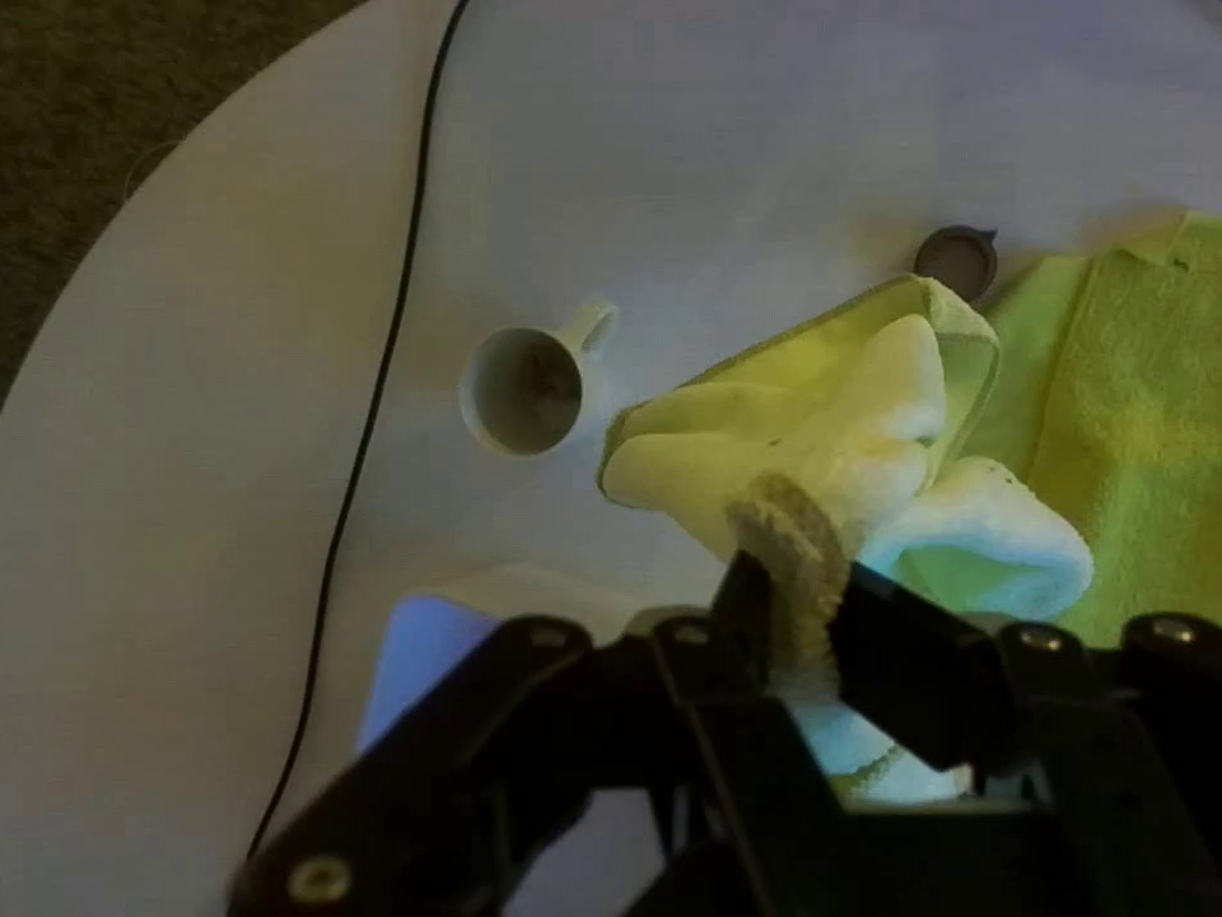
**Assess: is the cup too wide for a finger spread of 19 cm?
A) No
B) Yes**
A

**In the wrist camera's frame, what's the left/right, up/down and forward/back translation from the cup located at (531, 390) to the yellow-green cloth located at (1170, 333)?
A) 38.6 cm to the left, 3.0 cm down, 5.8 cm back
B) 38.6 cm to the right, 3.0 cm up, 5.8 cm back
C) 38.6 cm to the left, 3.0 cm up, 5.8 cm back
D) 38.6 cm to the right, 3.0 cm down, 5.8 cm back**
B

